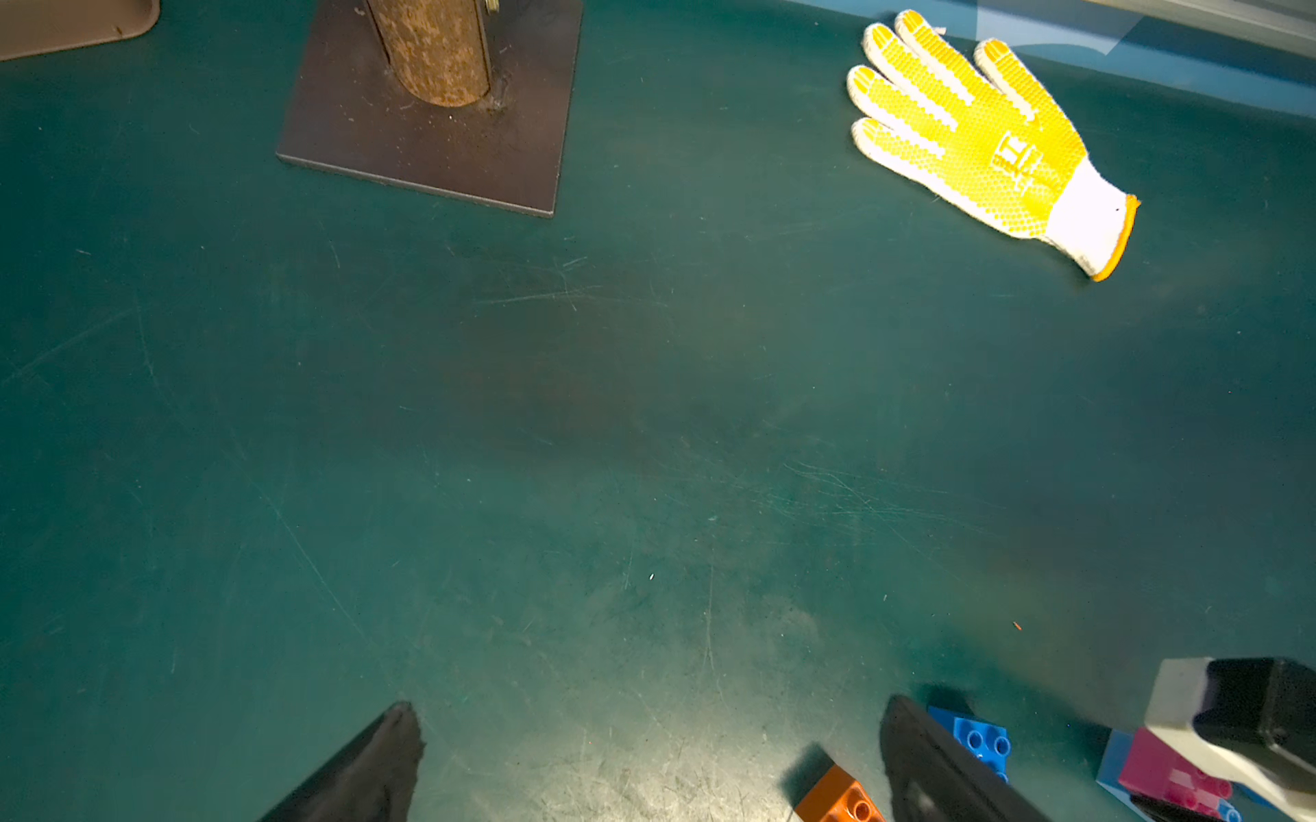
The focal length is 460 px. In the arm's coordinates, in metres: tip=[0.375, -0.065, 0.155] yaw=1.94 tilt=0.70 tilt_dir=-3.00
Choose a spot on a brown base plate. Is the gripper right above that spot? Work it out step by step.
Brown base plate: at (427, 157)
Where the gripper would land: (599, 600)
Gap right in the image ~ -0.103 m
Gap up in the image ~ 0.227 m
Image right, in the arm's axes = (cos(yaw), sin(yaw)) = (cos(1.94), sin(1.94)) = (-0.361, 0.933)
Image up, in the arm's axes = (-sin(yaw), cos(yaw)) = (-0.933, -0.361)
Move = gap right * image right + gap up * image up = -0.103 * (-0.361, 0.933) + 0.227 * (-0.933, -0.361) = (-0.175, -0.178) m
New position = tip + move = (0.375, -0.065) + (-0.175, -0.178) = (0.200, -0.243) m
Length of the move = sqrt((-0.175)**2 + (-0.178)**2) = 0.250 m
Lined up (within 0.02 m)? 0.250 >= 0.02, so no
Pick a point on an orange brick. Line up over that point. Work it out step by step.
Orange brick: at (839, 797)
Where the gripper would land: (599, 600)
Gap right in the image ~ 0.114 m
Gap up in the image ~ -0.085 m
Image right, in the arm's axes = (cos(yaw), sin(yaw)) = (cos(1.94), sin(1.94)) = (-0.361, 0.933)
Image up, in the arm's axes = (-sin(yaw), cos(yaw)) = (-0.933, -0.361)
Move = gap right * image right + gap up * image up = 0.114 * (-0.361, 0.933) + (-0.085) * (-0.933, -0.361) = (0.038, 0.137) m
New position = tip + move = (0.375, -0.065) + (0.038, 0.137) = (0.413, 0.072) m
Length of the move = sqrt(0.038**2 + 0.137**2) = 0.142 m
Already lined up (within 0.02 m)? 0.142 >= 0.02, so no
